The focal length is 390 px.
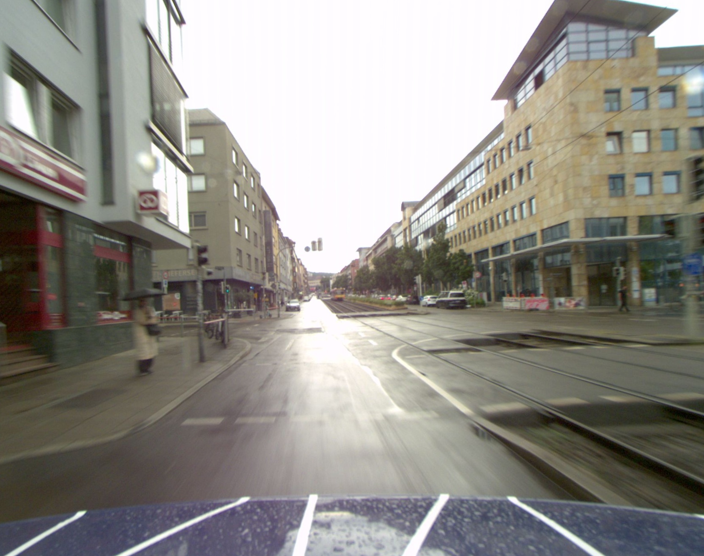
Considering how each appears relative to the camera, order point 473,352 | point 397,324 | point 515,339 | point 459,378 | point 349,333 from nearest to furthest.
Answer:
1. point 459,378
2. point 473,352
3. point 515,339
4. point 349,333
5. point 397,324

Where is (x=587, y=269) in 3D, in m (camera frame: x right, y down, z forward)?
(17.85, -0.48, 31.93)

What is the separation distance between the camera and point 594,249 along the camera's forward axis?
106ft

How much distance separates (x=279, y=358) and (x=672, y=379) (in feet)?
28.5

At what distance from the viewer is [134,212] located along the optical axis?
11090 millimetres

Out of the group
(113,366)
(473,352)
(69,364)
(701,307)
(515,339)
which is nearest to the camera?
(69,364)

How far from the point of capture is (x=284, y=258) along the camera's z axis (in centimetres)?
7781

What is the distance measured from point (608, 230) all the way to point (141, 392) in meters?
35.3

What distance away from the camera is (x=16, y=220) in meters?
7.94

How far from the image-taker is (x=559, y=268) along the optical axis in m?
36.7

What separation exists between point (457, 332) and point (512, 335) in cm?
231

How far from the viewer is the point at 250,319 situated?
31076 mm

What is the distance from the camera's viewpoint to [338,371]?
9006 mm

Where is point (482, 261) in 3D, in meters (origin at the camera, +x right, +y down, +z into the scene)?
(15.63, -1.84, 49.89)

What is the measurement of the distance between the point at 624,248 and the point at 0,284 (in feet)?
124

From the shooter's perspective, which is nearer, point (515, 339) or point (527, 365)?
point (527, 365)

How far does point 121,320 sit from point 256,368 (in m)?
5.38

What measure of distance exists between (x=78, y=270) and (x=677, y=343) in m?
15.7

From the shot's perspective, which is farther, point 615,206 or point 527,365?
point 615,206

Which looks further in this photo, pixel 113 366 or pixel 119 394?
pixel 113 366

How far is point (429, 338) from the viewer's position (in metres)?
14.8

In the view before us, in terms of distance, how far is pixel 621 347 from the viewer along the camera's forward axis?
11.0 metres

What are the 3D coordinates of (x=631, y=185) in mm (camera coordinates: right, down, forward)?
(21107, -6962, 32640)
